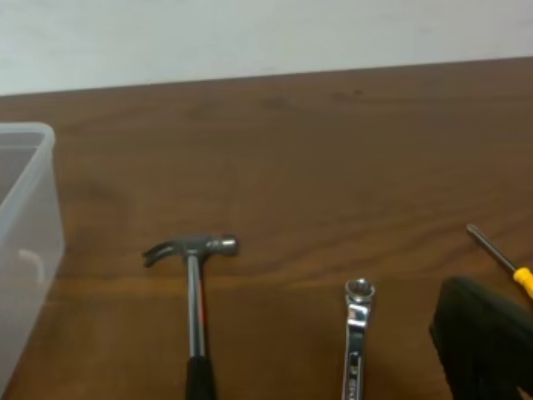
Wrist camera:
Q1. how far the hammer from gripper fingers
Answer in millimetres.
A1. From the fingertips, the distance to the hammer comes to 271 millimeters.

